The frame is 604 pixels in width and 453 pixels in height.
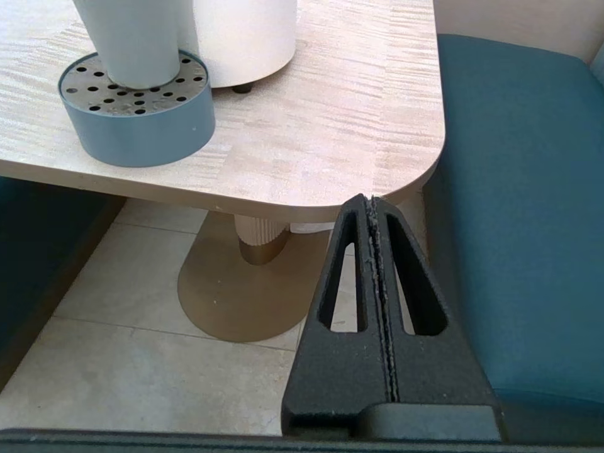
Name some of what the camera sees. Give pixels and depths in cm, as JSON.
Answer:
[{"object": "cup", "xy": [134, 38], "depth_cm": 30.9}]

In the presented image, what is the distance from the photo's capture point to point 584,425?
578 mm

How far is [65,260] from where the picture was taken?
1.013m

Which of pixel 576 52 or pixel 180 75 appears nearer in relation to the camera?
pixel 180 75

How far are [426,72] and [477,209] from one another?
370 mm

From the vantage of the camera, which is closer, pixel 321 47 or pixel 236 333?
pixel 321 47

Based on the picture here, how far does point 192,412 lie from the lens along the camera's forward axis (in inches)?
34.46

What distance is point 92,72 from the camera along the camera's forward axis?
34.9 cm

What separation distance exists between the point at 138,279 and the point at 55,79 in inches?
29.36

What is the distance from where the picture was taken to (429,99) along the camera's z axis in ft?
1.442

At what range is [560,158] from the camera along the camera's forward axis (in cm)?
86.8

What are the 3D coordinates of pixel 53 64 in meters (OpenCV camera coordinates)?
(-0.267, -0.175, 0.452)

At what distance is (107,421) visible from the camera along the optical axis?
34.37 inches

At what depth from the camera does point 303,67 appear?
1.546ft

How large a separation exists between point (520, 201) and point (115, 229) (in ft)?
3.516

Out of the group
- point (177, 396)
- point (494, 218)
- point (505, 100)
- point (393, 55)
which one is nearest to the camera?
point (393, 55)

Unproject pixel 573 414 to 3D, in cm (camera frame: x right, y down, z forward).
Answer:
(40.5, 28.1, 56.3)

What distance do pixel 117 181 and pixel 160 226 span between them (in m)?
0.921
